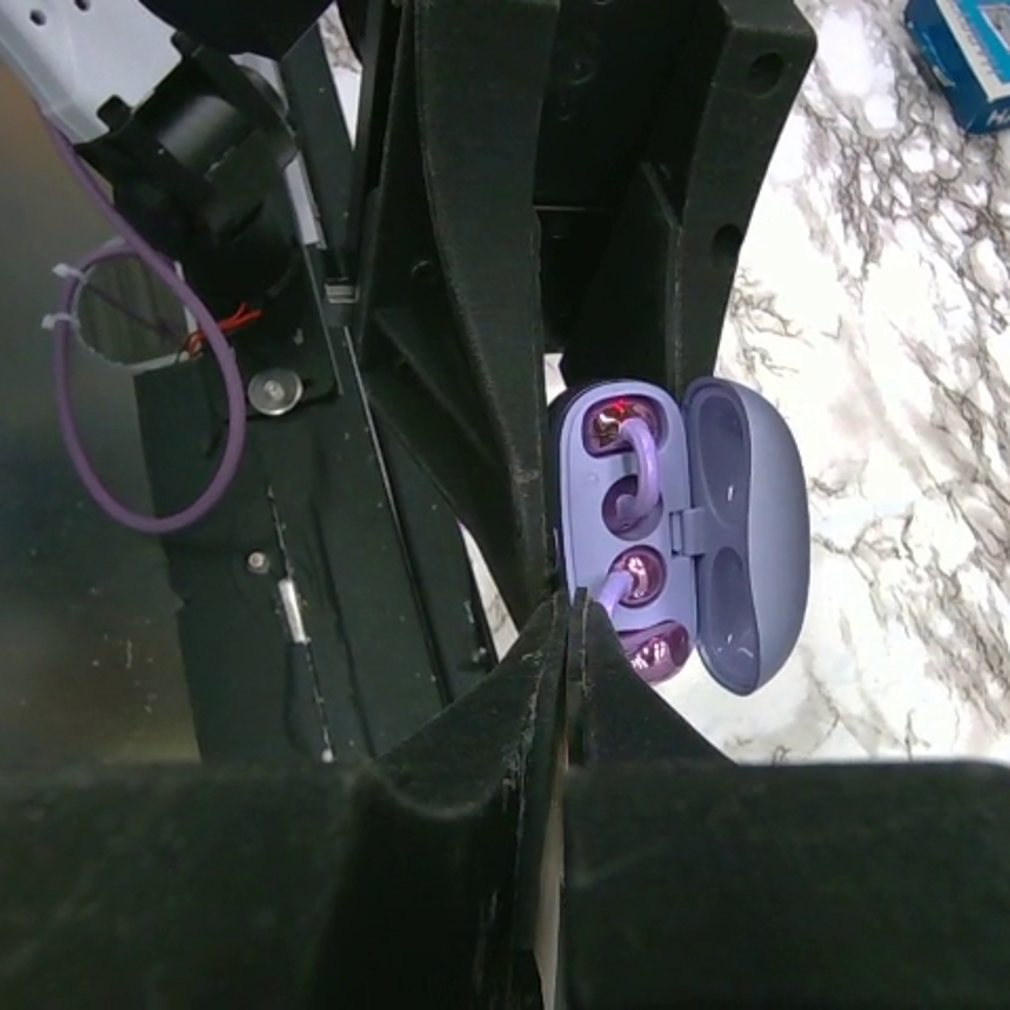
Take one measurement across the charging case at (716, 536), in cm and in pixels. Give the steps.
Actual size: about 4.9 cm
Edge pixels: (560, 542), (808, 533)
Apparent size = sqrt((808 - 560)^2 + (542 - 533)^2) = 248 px
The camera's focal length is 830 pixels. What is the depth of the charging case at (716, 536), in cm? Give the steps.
Depth = focal length * actual size / apparent size = 830 * 4.9 / 248 = 16.4 cm
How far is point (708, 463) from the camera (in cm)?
16.3
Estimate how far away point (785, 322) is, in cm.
50.9
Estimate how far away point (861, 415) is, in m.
0.49
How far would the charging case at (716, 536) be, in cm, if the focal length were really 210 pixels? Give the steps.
Depth = focal length * actual size / apparent size = 210 * 4.9 / 248 = 4.1 cm
